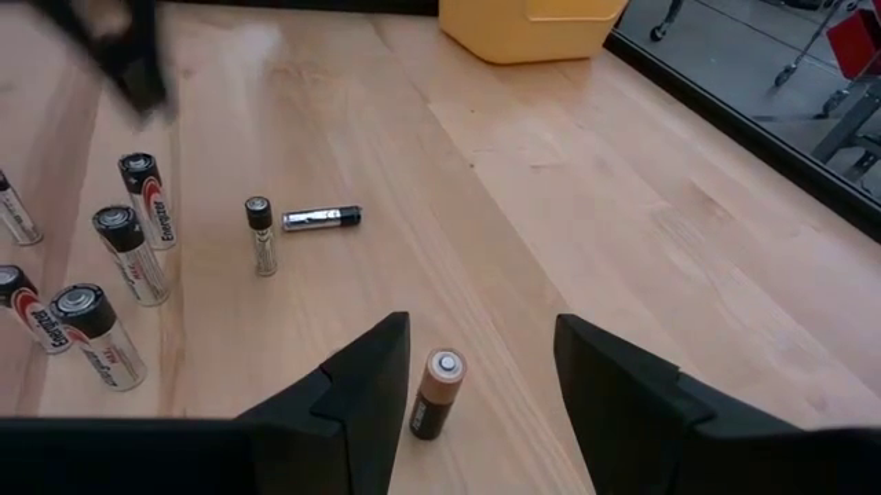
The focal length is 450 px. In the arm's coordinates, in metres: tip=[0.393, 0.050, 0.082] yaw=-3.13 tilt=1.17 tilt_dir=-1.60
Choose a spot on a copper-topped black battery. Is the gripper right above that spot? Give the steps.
Copper-topped black battery: at (439, 392)
Going straight down, the gripper lands at: (442, 470)
Gap right in the picture ≈ -0.005 m
Gap up in the picture ≈ 0.011 m
Picture right, in the arm's axes = (cos(yaw), sin(yaw)) = (cos(-3.13), sin(-3.13)) = (-1.000, -0.012)
Picture up, in the arm's axes = (-sin(yaw), cos(yaw)) = (0.012, -1.000)
Move = gap right · picture right + gap up · picture up = -0.005 · (-1.000, -0.012) + 0.011 · (0.012, -1.000) = (0.005, -0.011) m
Target = tip + move = (0.393, 0.050) + (0.005, -0.011) = (0.398, 0.039) m
Distance to move = √(0.005² + (-0.011)²) = 0.012 m
Lined up (within 0.02 m)? 0.012 < 0.02, so yes
